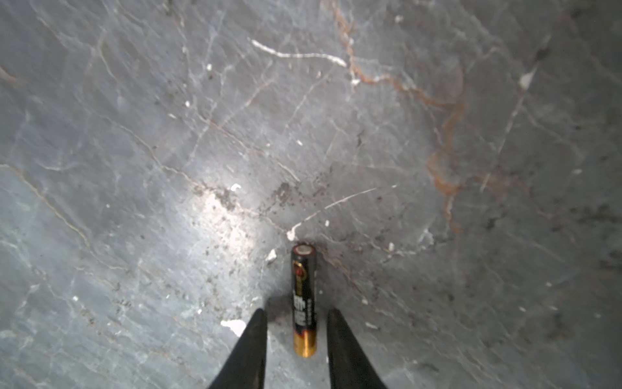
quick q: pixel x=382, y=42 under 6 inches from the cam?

yes

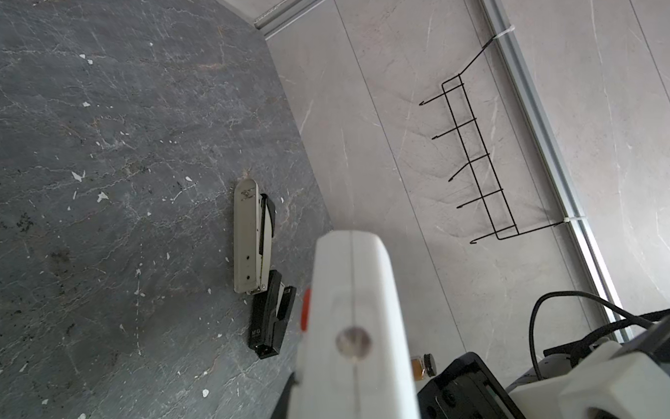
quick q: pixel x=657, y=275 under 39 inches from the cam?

yes

